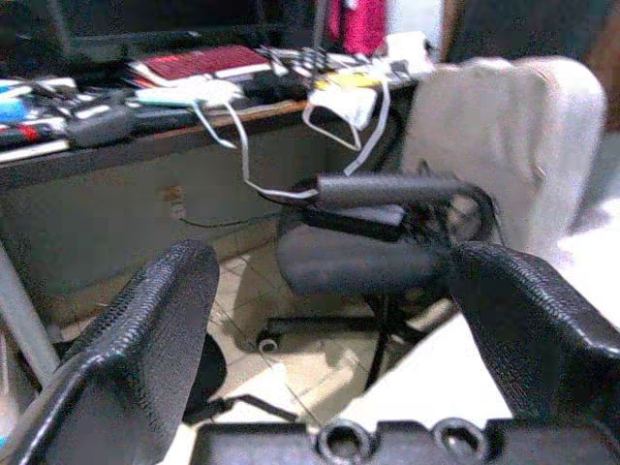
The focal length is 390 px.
Input: Report the point-to-point distance between the spot at [301, 272] and the spot at [344, 113]. (Unit: mm)
Output: Looks like 319 mm.
Input: Report the point-to-point distance between the spot at [194, 61] and the spot at [89, 99]. (Unit: mm)
Output: Looks like 285 mm.
Input: Report the point-to-point distance between the spot at [266, 37] and the spot at [583, 390]. (Unit: mm)
Output: Looks like 1105 mm.
Input: Which one's nearer, the spot at [266, 37] or the spot at [381, 244]?
Output: The spot at [381, 244], I think.
Input: How far is the spot at [583, 390] from where the picture was taken? (Unit: mm)
Output: Approximately 61 mm.
Input: ok so the spot at [194, 61] and the spot at [301, 272], which one is further away from the camera in this shot
Output: The farther one is the spot at [194, 61].
Input: How much farther into the scene does the spot at [344, 113] lie than the spot at [89, 99]? (Unit: mm)
Output: The spot at [344, 113] is farther by 119 mm.
